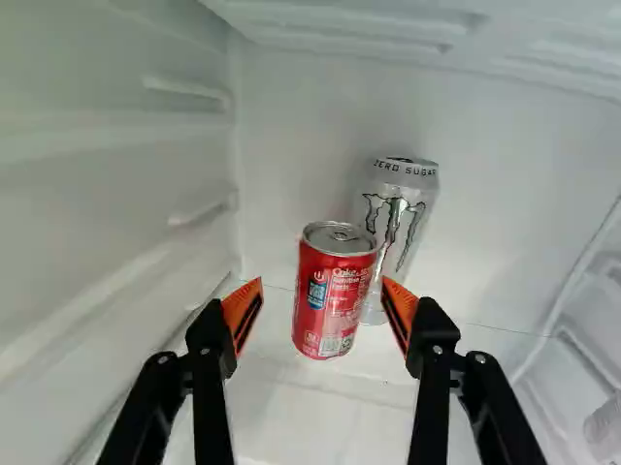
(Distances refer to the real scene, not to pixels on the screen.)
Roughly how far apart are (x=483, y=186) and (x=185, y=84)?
0.253 metres

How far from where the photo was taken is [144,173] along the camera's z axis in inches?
5.37

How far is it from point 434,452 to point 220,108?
9.86 inches

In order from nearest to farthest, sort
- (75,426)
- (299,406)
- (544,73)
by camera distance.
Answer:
(75,426) → (544,73) → (299,406)

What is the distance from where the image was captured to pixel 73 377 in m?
0.114

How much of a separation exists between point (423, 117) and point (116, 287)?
0.252 m

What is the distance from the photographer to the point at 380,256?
0.595 feet

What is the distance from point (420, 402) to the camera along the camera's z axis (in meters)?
0.094

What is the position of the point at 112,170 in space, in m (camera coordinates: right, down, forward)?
(-0.107, -0.037, 0.117)

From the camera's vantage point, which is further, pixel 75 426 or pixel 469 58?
pixel 469 58

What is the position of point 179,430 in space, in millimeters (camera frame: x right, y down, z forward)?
(-137, 183, 220)

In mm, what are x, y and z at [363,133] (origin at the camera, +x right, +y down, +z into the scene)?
(38, -97, 206)

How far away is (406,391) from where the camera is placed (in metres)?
0.335

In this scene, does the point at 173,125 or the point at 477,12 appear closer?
the point at 477,12

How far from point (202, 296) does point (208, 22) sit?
0.220m

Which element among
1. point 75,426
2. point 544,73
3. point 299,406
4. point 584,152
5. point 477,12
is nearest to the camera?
point 477,12

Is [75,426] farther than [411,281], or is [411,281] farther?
[411,281]

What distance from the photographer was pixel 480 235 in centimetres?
22.9

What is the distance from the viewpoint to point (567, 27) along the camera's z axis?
0.087 meters

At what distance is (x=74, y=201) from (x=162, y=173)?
5.5 centimetres

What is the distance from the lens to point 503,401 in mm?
92

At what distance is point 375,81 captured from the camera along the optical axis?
189 mm

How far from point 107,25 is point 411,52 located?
17.2 centimetres
